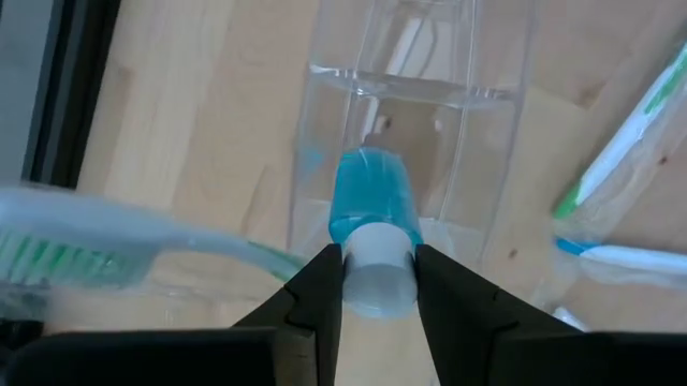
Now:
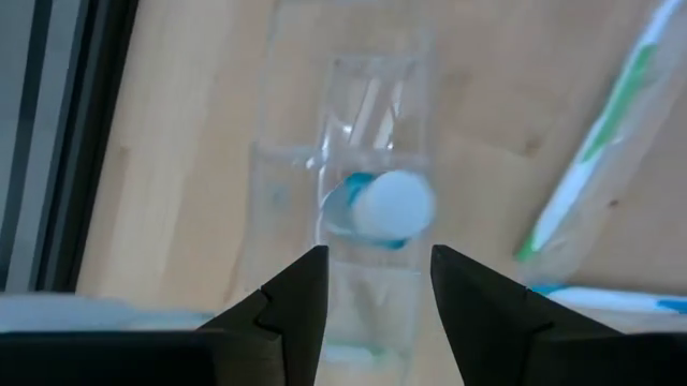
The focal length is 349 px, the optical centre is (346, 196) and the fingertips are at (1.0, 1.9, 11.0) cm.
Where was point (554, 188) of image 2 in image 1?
[607, 140]
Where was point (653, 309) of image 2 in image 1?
[683, 270]
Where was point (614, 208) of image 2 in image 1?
[663, 166]
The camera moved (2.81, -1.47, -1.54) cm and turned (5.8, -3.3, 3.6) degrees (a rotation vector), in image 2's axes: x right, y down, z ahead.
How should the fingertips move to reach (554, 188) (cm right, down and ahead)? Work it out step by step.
Match in image 1: (607, 140)
Lens distortion: small
Without the rotation = (607, 140) rotated by (-5.8, 3.3, -3.6) degrees = (633, 157)
Disparity in x = 633 − 554 = 79 px
Pixels from centre = 633 − 346 = 287 px
Depth = (focal length × move right − pixels from centre × move ahead) ÷ disparity = (349 × 2.81 − 287 × (-1.54)) ÷ 79 = (980.69 − (-441.98)) ÷ 79 = 1422.67 ÷ 79 = 18.0 cm
Right of the camera = (x − centre x) × depth ÷ focal length = (554 − 346) × 18.0 ÷ 349 = 10.7 cm
Down from the camera = (y − centre y) × depth ÷ focal length = (188 − 196) × 18.0 ÷ 349 = -0.4 cm
Offset = (right, down, depth) − fingertips = (10.7, -0.4, 18.0) − (1.0, 1.9, 11.0) = (9.7, -2.3, 7.0) cm
If I closed now, would that point be between the fingertips? no
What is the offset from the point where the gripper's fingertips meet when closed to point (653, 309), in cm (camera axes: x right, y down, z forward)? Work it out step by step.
Match in image 1: (683, 270)
Lens distortion: small
Without the rotation = (683, 270) rotated by (-5.8, 3.3, -3.6) degrees = (739, 290)
Disparity in x = 739 − 653 = 86 px
Pixels from centre = 739 − 346 = 393 px
Depth = (focal length × move right − pixels from centre × move ahead) ÷ disparity = (349 × 2.81 − 393 × (-1.54)) ÷ 86 = (980.69 − (-605.22)) ÷ 86 = 1585.91 ÷ 86 = 18.4 cm
Right of the camera ≈ 16.4 cm
Down from the camera ≈ 6.1 cm
Offset = (right, down, depth) − fingertips = (16.4, 6.1, 18.4) − (1.0, 1.9, 11.0) = (15.4, 4.2, 7.4) cm
If I closed now, would that point be between the fingertips? no
